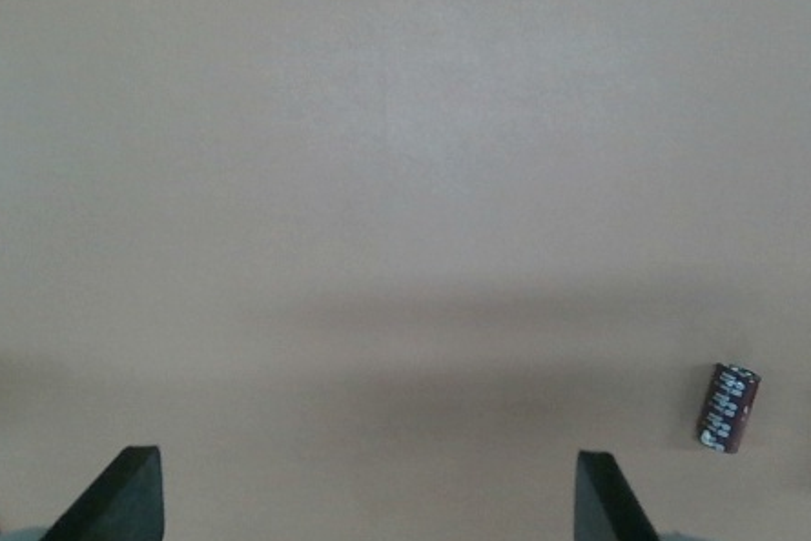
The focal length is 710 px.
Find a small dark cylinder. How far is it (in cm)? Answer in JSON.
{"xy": [728, 407], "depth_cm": 52.4}
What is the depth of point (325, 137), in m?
0.557
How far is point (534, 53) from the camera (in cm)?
54.2
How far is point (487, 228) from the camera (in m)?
0.553
